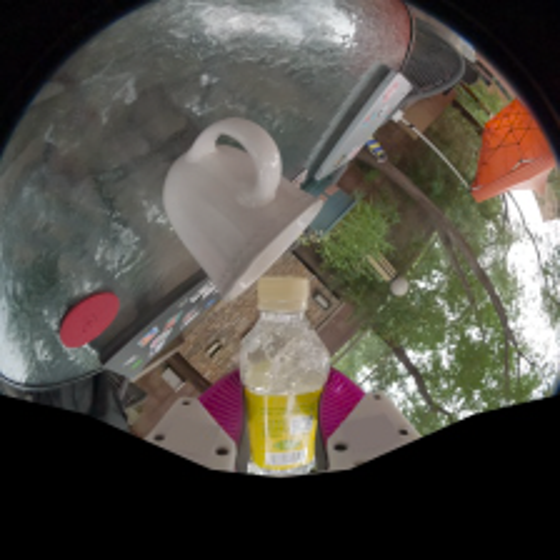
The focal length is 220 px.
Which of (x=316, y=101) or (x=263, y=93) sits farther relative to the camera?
(x=316, y=101)

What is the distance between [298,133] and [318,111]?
0.155 feet

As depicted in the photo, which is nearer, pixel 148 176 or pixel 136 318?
pixel 148 176

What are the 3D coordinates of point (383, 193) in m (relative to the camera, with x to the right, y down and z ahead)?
(1.526, -1.268, 2.826)

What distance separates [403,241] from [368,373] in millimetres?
2198

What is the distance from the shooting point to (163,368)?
295.3 cm

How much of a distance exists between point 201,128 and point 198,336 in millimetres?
3314

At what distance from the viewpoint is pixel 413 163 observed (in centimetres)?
264.8

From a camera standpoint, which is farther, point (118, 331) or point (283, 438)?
point (118, 331)

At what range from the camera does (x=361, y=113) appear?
0.286 m

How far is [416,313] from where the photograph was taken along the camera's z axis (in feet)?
9.566

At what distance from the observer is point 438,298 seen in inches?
110.68

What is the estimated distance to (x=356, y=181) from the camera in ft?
9.350

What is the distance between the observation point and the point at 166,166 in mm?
131

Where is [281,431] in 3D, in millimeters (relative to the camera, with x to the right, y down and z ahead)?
(0, 84, 99)

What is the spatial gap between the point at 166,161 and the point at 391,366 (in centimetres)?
390.6

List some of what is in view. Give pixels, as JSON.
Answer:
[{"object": "grey table", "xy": [101, 176]}, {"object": "red lid", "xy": [91, 318]}]

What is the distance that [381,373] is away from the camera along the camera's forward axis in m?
3.166
